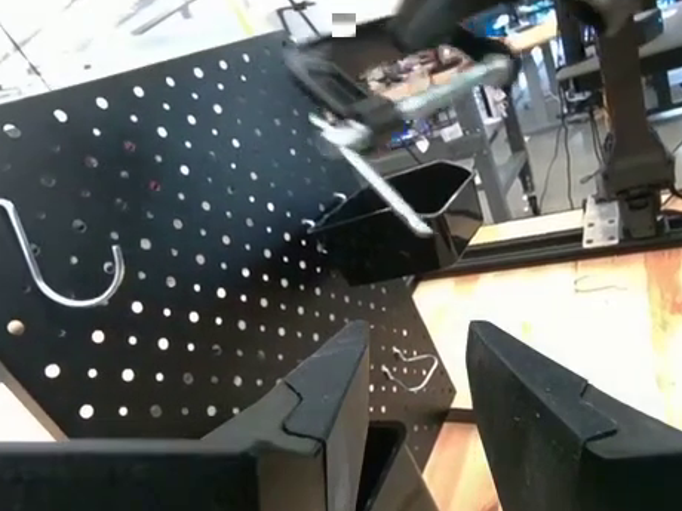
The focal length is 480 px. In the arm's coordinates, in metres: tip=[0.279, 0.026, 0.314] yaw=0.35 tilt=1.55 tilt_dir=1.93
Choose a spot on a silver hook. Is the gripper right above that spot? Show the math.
Silver hook: at (40, 282)
Going straight down, the gripper lands: below the image
Gap right in the image ≈ -0.170 m
Gap up in the image ≈ 0.106 m
Image right, in the arm's axes = (cos(yaw), sin(yaw)) = (cos(0.35), sin(0.35)) = (0.939, 0.343)
Image up, in the arm's axes = (-sin(yaw), cos(yaw)) = (-0.343, 0.939)
Move = gap right * image right + gap up * image up = -0.170 * (0.939, 0.343) + 0.106 * (-0.343, 0.939) = (-0.196, 0.041) m
Target = tip + move = (0.279, 0.026) + (-0.196, 0.041) = (0.083, 0.067) m
Distance to move = sqrt((-0.196)^2 + 0.041^2) = 0.200 m
Lined up (within 0.02 m)? 0.200 >= 0.02, so no
